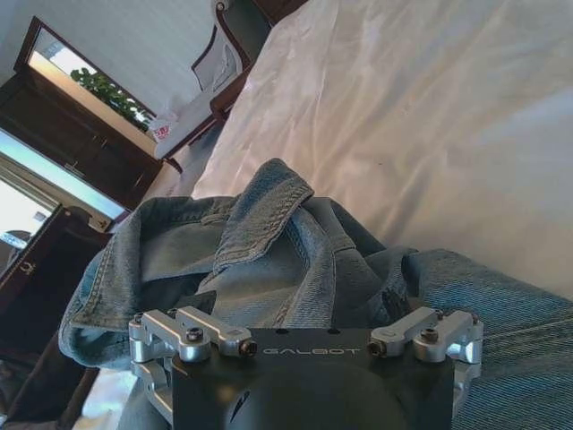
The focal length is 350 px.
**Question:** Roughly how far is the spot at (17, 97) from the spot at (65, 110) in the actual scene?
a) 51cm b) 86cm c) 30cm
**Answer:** a

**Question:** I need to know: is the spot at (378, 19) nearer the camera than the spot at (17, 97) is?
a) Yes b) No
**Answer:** a

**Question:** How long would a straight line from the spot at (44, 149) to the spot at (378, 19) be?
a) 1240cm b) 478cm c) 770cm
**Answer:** b

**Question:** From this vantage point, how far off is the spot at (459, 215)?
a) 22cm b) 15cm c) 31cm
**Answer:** c

